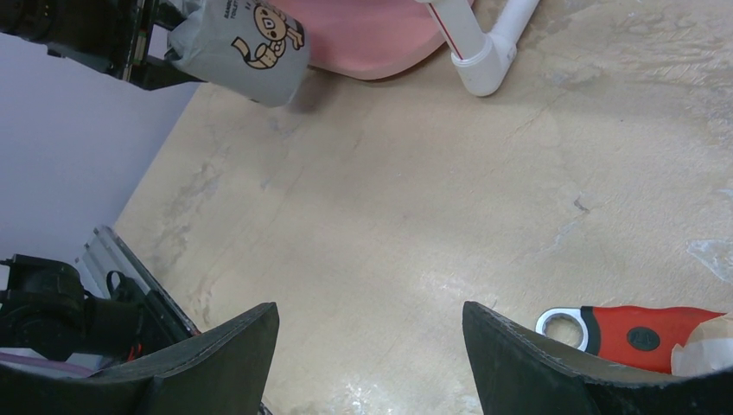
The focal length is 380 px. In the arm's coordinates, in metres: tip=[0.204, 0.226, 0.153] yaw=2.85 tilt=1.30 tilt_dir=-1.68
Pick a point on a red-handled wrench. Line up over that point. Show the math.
Red-handled wrench: at (632, 335)
Going straight down, the gripper lands at: (483, 352)
Gap right in the image ≈ 0.087 m
Gap up in the image ≈ -0.001 m
Image right, in the arm's axes = (cos(yaw), sin(yaw)) = (cos(2.85), sin(2.85)) = (-0.958, 0.287)
Image up, in the arm's axes = (-sin(yaw), cos(yaw)) = (-0.287, -0.958)
Move = gap right × image right + gap up × image up = 0.087 × (-0.958, 0.287) + (-0.001) × (-0.287, -0.958) = (-0.083, 0.026) m
Target = tip + move = (0.204, 0.226) + (-0.083, 0.026) = (0.121, 0.252) m
Distance to move = √((-0.083)² + 0.026²) = 0.087 m
Lined up before moving (within 0.02 m)? 0.087 ≥ 0.02, so no
